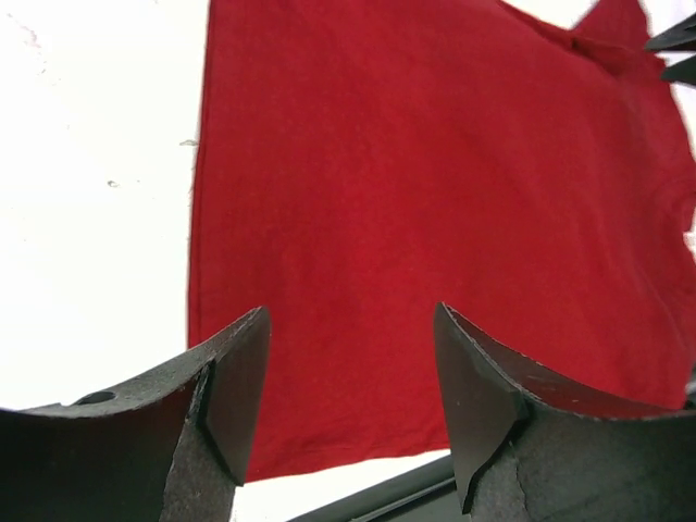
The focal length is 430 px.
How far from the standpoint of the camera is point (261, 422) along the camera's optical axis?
33.1cm

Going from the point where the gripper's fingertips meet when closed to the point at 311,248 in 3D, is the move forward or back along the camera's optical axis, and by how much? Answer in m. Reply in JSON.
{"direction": "forward", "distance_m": 0.211}

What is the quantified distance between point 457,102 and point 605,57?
25.0 cm

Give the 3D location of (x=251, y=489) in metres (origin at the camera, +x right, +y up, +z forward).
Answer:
(-0.079, -0.175, 0.326)

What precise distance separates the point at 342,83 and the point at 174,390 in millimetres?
360

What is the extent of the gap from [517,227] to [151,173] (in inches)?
13.74

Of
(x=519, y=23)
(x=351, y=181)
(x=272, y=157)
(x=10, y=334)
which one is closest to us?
(x=10, y=334)

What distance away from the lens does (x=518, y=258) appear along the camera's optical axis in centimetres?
44.4

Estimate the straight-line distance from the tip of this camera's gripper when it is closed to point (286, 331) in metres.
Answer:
0.21

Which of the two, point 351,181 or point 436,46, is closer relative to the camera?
point 351,181

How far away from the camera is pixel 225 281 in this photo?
33.1 cm

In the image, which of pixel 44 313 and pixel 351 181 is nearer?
pixel 44 313

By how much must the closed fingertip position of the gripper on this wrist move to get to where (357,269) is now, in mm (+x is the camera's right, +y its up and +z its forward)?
(4, 13, 226)

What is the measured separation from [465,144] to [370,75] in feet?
0.39

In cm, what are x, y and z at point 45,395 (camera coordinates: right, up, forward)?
(-20.7, -8.9, 28.1)

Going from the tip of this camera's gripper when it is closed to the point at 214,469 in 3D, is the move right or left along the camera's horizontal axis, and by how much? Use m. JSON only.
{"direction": "left", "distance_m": 0.028}

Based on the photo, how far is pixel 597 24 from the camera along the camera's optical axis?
1.740 feet

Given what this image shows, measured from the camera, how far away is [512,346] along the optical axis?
430 millimetres

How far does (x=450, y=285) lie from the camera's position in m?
0.41

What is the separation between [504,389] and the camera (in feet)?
0.26

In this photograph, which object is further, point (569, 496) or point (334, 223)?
point (334, 223)

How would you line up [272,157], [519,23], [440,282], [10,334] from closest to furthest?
[10,334]
[272,157]
[440,282]
[519,23]

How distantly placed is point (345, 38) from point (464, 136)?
0.490 feet

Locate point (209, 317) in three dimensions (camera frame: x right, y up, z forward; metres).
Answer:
(-0.110, -0.041, 0.324)

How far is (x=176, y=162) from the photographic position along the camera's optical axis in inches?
12.90

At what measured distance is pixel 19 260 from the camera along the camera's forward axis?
283 mm

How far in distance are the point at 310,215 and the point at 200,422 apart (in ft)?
0.95
